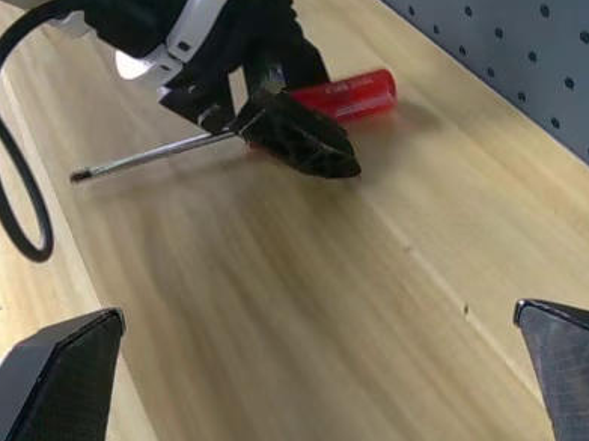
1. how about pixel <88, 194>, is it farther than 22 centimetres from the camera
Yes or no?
yes
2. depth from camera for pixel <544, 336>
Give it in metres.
0.099 metres
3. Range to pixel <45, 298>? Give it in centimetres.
28.2 centimetres
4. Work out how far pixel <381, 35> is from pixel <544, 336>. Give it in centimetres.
31.6 centimetres
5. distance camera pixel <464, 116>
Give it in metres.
0.331 metres
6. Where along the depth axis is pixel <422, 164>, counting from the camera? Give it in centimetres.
31.2 centimetres
